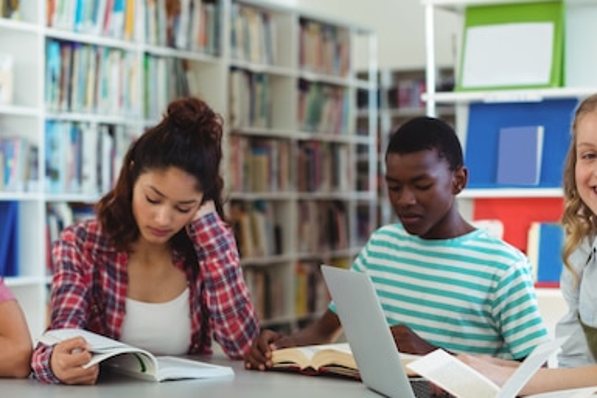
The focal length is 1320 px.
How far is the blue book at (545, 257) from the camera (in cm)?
432.4
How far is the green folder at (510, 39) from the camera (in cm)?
438.3
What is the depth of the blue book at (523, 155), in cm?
433.2
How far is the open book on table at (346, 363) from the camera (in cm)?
246.7
